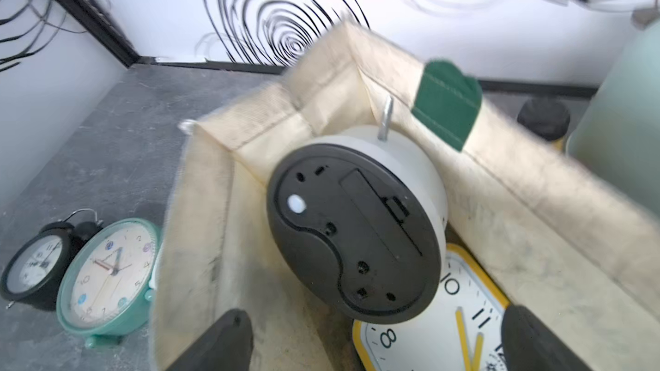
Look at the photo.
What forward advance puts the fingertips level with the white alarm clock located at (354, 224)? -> Around 7.9 centimetres forward.
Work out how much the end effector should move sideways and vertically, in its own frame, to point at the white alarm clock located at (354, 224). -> The sideways and vertical offset from the gripper's axis to the white alarm clock located at (354, 224) is 1.4 centimetres left and 3.1 centimetres down.
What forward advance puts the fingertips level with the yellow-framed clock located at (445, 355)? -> Around 6.1 centimetres forward.
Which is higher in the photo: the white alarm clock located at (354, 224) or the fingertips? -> In the photo, the white alarm clock located at (354, 224) appears higher than the fingertips.
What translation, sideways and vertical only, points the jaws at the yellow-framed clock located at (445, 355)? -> 4.4 centimetres right and 11.5 centimetres down, then it's aligned.
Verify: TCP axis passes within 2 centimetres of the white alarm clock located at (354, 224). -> no
